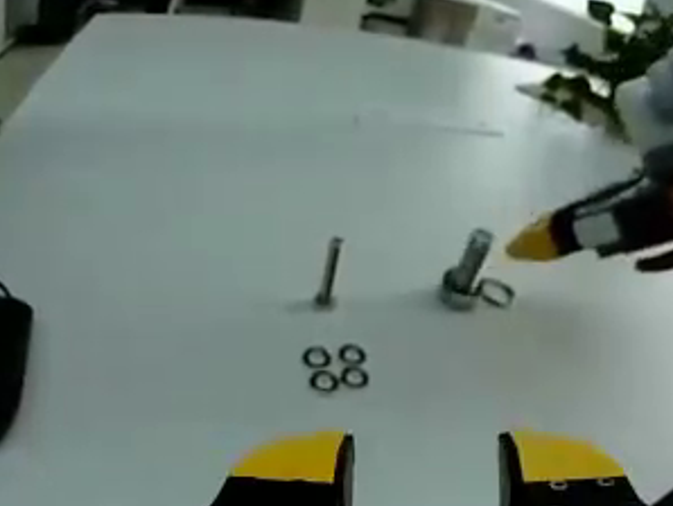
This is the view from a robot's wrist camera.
How far off is pixel column 409, row 28 from pixel column 671, row 324? (in millimeters) Leave out the unit. 4265
How far off is pixel column 272, row 181 from pixel column 229, row 349? (in millimeters) Leave out the unit. 222
How far off is pixel column 321, row 355 from pixel column 238, row 369? (in millimeters) Leave out the unit. 59
Report the depth difference of pixel column 671, row 324 with respect to pixel column 321, row 355. (in millimeters) Leave out the unit. 79
Check: pixel column 238, row 369 nearer than 200 mm to camera? Nope
